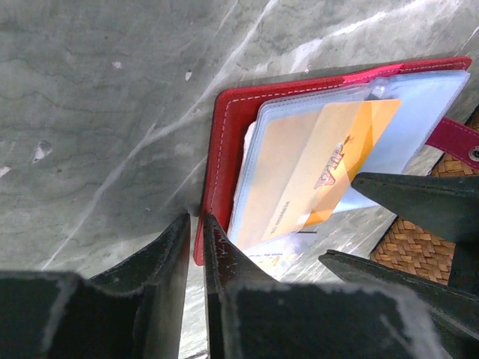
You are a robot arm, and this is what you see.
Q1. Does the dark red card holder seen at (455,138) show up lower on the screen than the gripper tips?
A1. No

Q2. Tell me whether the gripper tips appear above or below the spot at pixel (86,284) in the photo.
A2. Above

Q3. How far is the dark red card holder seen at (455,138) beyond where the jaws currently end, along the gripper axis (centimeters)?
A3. About 7.3cm

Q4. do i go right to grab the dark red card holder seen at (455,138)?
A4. Yes

